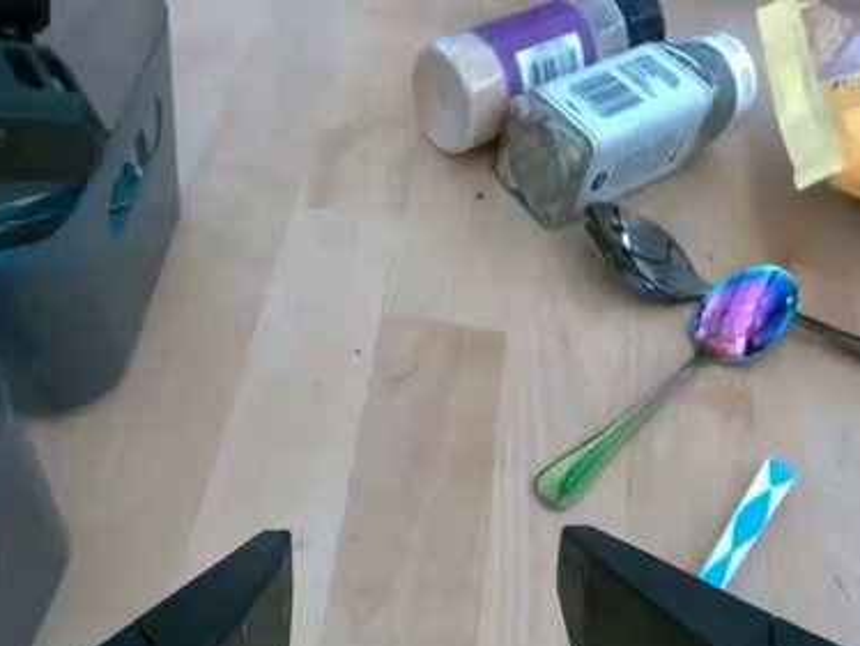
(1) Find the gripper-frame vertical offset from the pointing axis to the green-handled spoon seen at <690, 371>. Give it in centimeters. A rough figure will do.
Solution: You'd move 2 cm down.
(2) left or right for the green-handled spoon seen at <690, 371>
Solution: The green-handled spoon seen at <690, 371>? right.
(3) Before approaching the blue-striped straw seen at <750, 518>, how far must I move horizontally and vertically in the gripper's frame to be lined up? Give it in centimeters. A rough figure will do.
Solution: Go 12 cm to the right and 6 cm down.
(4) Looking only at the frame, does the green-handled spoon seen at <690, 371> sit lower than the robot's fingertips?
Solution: No.
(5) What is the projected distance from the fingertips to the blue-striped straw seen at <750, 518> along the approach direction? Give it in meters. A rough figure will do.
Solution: 0.12 m or so.
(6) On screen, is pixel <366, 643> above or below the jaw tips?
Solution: In the photo, pixel <366, 643> is below the jaw tips.
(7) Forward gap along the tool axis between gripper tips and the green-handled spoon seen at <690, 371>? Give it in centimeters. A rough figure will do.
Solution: Roughly 17 cm ahead of the tips.
